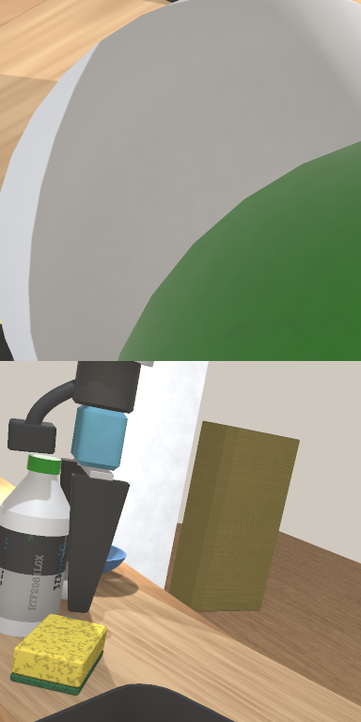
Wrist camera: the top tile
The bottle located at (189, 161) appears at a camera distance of 3 centimetres.
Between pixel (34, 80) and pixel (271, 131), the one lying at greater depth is pixel (34, 80).
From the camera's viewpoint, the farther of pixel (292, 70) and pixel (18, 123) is pixel (18, 123).
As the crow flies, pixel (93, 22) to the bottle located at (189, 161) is 15 centimetres.
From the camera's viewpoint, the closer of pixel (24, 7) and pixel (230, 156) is pixel (230, 156).
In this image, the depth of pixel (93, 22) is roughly 16 centimetres.
